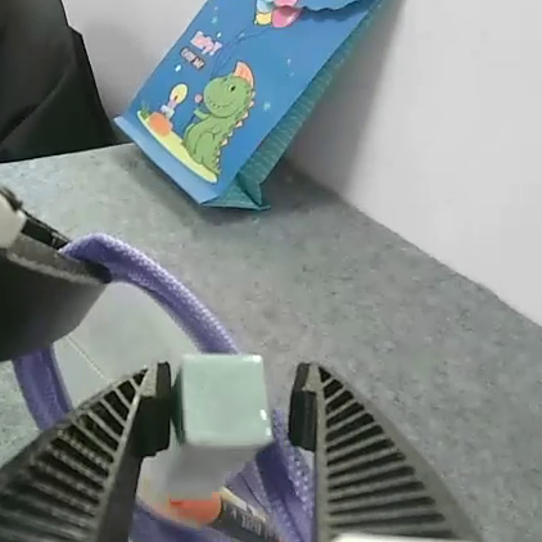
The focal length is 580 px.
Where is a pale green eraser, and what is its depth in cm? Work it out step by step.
Position in the image: (221, 407)
Edge pixels: (223, 355), (223, 447)
Size in the image = 447 - 355 = 92 px
True size: about 1.8 cm
Depth = focal length * true size / size in the image = 580 * 1.8 / 92 = 11.3 cm
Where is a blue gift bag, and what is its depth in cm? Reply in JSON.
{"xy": [227, 98], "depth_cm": 53.6}
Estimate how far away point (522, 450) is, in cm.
34.4
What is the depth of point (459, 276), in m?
0.473
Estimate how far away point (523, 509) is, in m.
0.314
